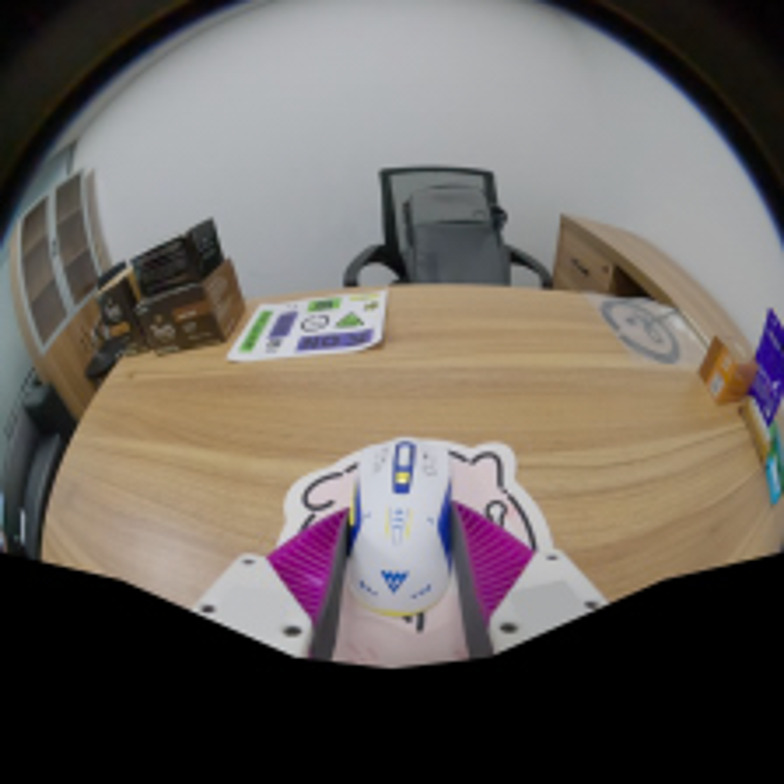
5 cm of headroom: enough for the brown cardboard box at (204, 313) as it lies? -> no
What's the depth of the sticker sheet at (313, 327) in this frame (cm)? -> approximately 38.5 cm
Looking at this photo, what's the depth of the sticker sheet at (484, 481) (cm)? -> approximately 21.6 cm
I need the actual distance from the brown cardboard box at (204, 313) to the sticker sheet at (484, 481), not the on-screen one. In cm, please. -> approximately 38.9 cm
